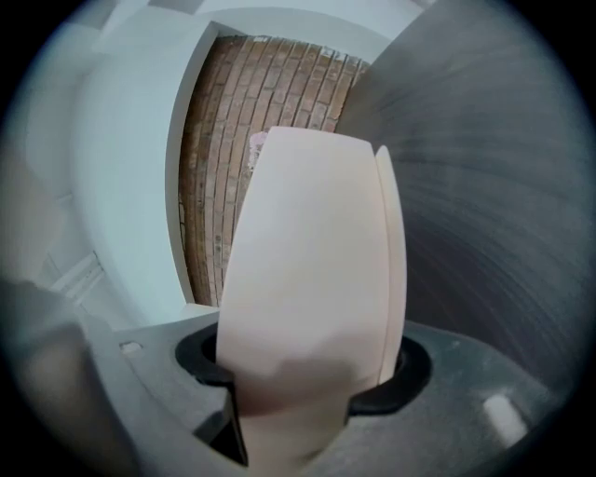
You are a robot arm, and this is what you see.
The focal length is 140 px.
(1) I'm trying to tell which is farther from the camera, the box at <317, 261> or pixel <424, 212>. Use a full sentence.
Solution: Of the box at <317, 261> and pixel <424, 212>, the one farther from the camera is pixel <424, 212>.
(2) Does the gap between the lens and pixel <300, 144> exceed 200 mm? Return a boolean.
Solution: false
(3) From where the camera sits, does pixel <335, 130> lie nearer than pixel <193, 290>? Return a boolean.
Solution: true
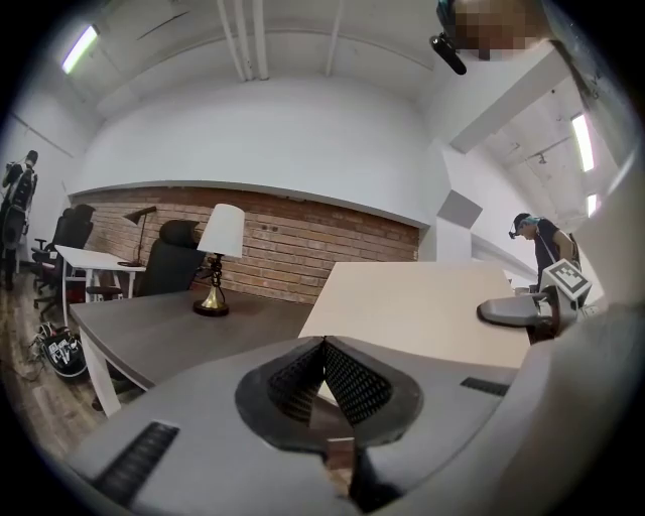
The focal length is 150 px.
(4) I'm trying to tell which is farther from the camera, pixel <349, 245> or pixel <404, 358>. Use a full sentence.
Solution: Of pixel <349, 245> and pixel <404, 358>, the one farther from the camera is pixel <349, 245>.
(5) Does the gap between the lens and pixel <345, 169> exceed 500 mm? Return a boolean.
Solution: true
